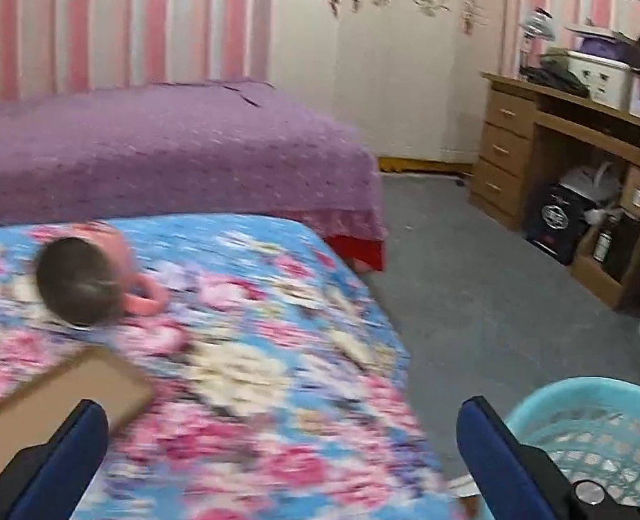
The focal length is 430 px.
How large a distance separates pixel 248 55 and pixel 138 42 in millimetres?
749

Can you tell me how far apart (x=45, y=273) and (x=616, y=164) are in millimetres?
1966

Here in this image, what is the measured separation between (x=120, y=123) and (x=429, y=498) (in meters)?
1.201

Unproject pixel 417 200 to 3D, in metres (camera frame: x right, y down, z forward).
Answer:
(0.523, -0.320, 2.247)

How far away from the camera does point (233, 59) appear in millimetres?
2636

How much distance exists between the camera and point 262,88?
1.925 metres

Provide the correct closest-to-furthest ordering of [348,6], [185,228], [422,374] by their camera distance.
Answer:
[185,228] < [422,374] < [348,6]

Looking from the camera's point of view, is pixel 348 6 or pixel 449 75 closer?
pixel 348 6

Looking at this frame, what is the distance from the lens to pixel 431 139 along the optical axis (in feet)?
8.720

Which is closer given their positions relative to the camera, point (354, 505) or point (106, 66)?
point (354, 505)

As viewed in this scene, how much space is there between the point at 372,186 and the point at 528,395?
0.676 meters

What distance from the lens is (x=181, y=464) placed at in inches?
8.05

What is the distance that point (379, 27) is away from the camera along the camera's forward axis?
2231 mm

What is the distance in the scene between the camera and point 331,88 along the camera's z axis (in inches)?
91.45

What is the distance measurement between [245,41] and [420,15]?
1161 millimetres

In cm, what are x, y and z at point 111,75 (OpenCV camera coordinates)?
(-134.2, -124.8, 241.2)

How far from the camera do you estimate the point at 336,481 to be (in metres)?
0.204

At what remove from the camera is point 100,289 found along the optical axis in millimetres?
311

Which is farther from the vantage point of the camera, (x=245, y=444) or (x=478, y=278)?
(x=478, y=278)

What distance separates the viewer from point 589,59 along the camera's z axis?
1.646 metres

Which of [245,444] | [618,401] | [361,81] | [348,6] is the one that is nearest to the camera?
[245,444]

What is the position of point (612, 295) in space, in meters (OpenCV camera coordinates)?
(1.175, 0.120, 1.417)

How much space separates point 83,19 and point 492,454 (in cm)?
306.1
